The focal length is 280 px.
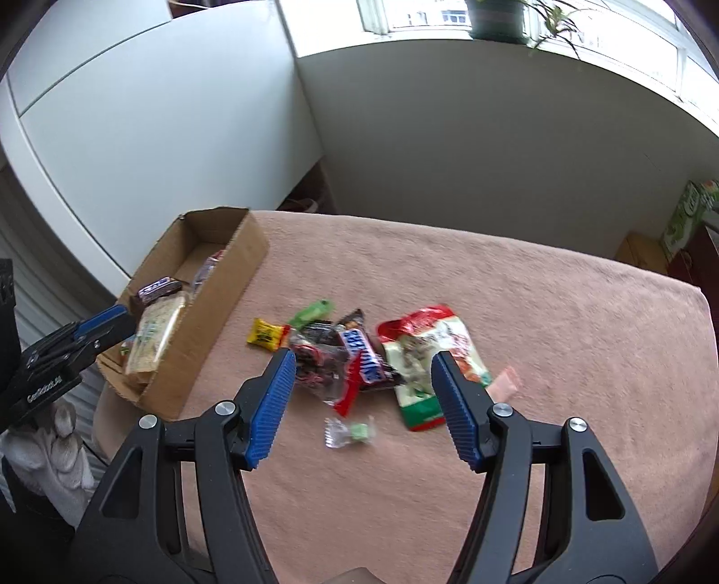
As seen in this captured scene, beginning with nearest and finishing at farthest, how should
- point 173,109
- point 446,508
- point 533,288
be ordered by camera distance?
point 446,508 → point 533,288 → point 173,109

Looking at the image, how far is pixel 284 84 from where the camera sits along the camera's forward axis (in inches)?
20.90

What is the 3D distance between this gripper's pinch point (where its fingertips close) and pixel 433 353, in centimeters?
9.7

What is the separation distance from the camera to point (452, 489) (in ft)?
0.50

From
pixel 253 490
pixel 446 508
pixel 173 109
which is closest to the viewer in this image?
pixel 446 508

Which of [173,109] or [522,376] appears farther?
[173,109]

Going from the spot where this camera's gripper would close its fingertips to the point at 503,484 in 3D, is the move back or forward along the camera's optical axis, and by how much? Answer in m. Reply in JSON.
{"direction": "back", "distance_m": 0.084}

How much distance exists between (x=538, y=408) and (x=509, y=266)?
144 mm

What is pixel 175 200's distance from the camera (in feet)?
1.25

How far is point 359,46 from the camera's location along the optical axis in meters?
0.46

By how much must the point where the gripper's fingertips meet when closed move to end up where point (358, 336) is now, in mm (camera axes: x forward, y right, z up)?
(97, -3, -6)

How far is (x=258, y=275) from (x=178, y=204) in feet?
0.78

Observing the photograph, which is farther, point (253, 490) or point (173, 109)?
point (173, 109)

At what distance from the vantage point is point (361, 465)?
0.18 meters

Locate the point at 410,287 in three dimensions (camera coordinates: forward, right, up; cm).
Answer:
(26.7, 4.9, -0.2)

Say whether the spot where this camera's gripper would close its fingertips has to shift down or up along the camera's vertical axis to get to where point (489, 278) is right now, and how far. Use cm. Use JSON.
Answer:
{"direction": "up", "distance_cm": 4.3}

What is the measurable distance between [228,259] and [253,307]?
0.06 metres

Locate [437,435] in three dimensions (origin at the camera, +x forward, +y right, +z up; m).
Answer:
(0.182, 0.058, -0.114)

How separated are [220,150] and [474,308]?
0.51 metres

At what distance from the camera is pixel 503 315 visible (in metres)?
0.23

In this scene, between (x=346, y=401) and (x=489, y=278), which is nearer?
(x=346, y=401)

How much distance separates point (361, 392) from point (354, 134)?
2.209 ft

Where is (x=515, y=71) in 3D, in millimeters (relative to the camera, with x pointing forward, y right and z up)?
(380, 322, 445)

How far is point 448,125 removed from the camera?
55.6 centimetres

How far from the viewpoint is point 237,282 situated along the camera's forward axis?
29.4cm

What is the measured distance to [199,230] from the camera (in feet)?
1.22

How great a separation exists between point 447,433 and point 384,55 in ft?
2.26
